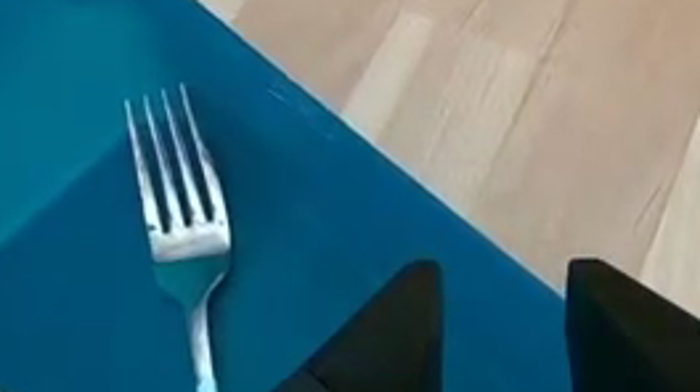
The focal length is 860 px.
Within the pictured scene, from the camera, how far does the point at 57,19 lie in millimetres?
215

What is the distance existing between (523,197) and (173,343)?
100 millimetres

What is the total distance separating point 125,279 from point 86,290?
1.1 centimetres

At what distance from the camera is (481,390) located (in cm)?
21.1

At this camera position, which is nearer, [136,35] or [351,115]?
[136,35]

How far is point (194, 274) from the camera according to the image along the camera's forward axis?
0.233m

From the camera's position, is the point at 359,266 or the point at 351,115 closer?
the point at 359,266

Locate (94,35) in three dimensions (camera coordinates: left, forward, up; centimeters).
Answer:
(6.5, 22.3, 4.1)

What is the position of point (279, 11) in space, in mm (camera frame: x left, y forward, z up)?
(22, 270, 58)

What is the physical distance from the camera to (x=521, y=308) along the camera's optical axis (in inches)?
6.56

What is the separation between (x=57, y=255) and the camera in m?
0.244

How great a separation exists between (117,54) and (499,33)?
11.0cm

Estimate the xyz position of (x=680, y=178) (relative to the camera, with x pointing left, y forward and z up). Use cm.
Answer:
(-9.0, 22.8, 0.5)

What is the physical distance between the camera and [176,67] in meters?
0.231

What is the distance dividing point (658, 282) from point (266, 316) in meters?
0.102

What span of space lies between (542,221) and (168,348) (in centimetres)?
10.3

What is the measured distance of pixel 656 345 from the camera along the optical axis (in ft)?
0.254

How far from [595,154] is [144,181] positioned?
124mm

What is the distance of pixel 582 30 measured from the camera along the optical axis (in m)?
0.252

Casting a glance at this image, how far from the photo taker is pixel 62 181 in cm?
25.0
